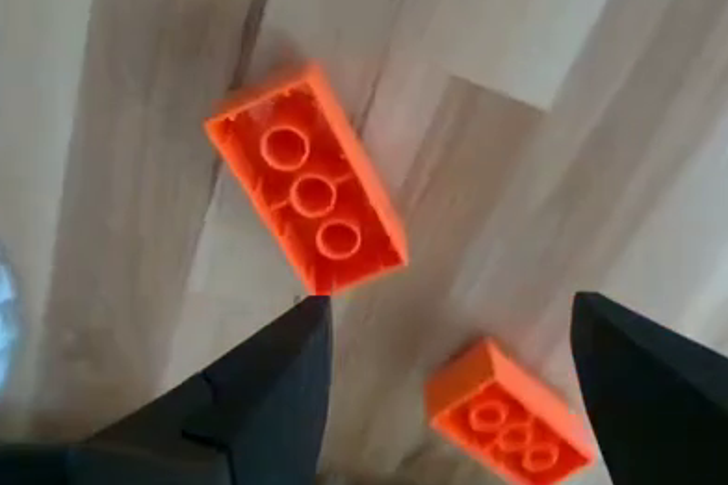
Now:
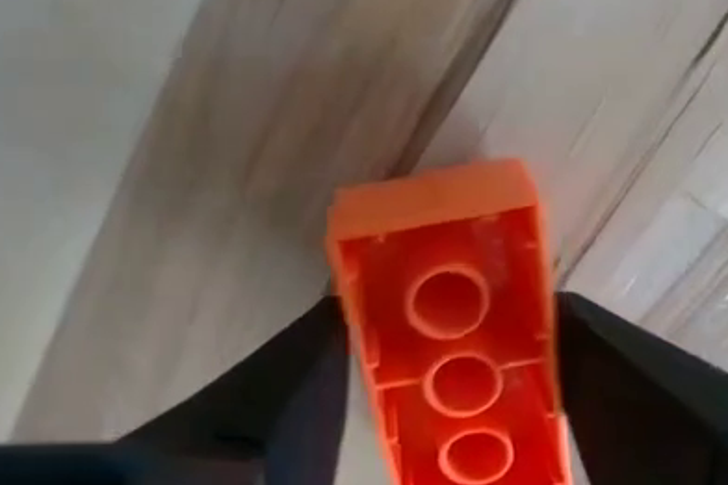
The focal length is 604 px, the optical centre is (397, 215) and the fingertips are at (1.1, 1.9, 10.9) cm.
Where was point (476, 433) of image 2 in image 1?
[332, 225]
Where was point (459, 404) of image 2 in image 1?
[316, 208]
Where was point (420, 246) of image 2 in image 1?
[258, 118]
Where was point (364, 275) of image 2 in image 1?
[232, 141]
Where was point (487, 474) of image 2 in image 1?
[348, 250]
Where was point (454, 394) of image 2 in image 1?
[311, 203]
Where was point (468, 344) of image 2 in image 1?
[307, 170]
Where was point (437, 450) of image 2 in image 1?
[314, 241]
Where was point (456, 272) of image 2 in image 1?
[284, 129]
